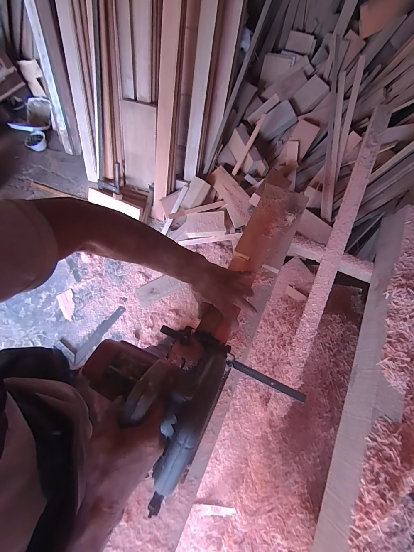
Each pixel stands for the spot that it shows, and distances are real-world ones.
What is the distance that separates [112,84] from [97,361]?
4.784 ft

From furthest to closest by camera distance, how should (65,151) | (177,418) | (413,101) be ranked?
(65,151) > (413,101) > (177,418)

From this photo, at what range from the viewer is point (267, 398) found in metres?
1.03

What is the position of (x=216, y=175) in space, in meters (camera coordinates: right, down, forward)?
(0.057, -0.567, 1.418)

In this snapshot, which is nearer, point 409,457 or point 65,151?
point 409,457

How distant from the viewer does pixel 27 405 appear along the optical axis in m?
0.37

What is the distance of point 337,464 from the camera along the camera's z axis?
611mm

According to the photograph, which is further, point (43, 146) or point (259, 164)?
point (43, 146)

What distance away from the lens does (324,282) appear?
2.726ft

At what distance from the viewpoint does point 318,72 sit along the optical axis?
1.37 metres

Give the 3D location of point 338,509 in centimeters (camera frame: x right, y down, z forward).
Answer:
(28.1, 50.0, 55.1)

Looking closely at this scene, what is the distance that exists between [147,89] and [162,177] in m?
0.41

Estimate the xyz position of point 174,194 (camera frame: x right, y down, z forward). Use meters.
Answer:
(-0.183, -0.457, 1.407)

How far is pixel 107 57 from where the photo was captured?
124.2cm

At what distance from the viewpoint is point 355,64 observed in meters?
1.32

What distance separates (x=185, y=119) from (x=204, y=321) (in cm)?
127.0

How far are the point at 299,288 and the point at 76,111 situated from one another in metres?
1.59

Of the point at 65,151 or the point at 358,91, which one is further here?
the point at 65,151

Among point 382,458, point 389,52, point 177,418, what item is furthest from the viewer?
point 389,52

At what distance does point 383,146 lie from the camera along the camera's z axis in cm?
108.0

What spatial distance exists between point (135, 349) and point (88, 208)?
24.6 cm

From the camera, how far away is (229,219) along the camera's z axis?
1.39 meters

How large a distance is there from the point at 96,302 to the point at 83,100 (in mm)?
1129
